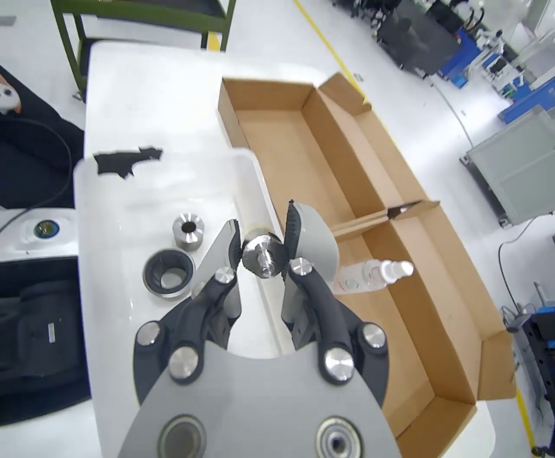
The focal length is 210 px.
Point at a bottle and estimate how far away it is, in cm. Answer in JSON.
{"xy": [370, 276], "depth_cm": 25.5}
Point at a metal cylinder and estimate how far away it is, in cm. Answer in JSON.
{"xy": [187, 226], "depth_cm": 26.3}
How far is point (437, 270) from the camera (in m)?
0.392
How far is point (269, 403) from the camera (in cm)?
5.0
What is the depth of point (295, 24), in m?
2.197
